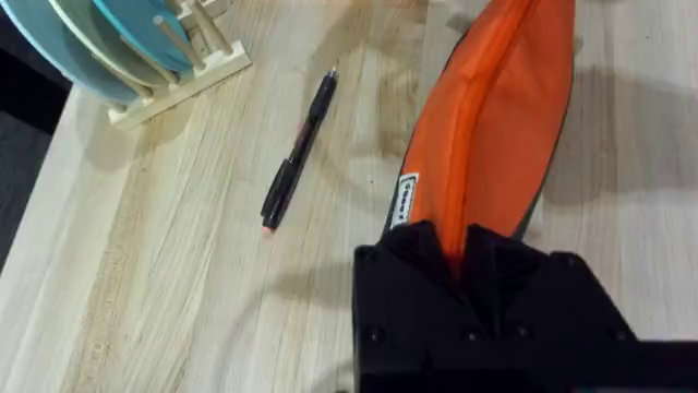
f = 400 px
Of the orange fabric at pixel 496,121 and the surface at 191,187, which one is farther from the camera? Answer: the surface at 191,187
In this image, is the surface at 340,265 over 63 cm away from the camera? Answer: no
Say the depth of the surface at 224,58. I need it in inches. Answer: 12.8 in
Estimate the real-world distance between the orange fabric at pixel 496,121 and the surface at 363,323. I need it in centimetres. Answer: 14.2 cm
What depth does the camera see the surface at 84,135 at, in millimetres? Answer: 347 mm
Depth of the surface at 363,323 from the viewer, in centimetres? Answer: 10.8 cm
